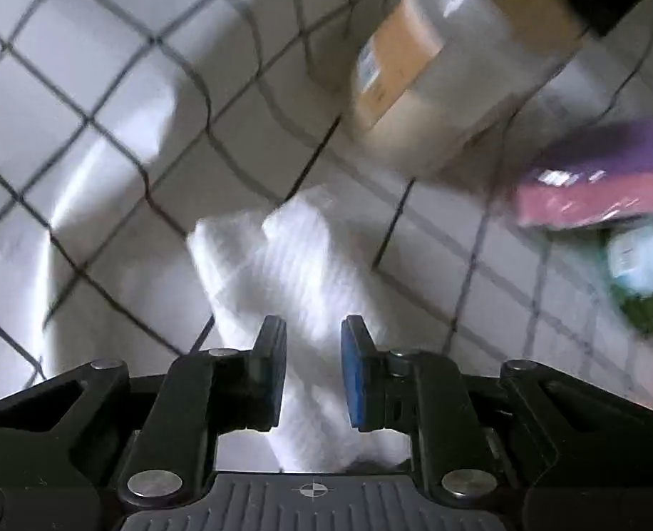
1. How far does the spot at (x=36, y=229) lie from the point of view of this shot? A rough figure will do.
Looks like 16 cm.
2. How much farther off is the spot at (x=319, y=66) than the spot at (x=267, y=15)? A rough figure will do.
Estimated 5 cm.
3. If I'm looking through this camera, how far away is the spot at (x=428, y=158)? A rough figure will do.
24 cm from the camera.
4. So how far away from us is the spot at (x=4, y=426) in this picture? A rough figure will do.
About 7 cm.
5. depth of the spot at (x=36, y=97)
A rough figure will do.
Close to 17 cm.
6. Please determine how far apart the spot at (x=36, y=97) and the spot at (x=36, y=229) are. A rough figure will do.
It comes to 5 cm.
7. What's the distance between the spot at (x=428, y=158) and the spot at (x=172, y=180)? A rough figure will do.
Straight line: 12 cm.
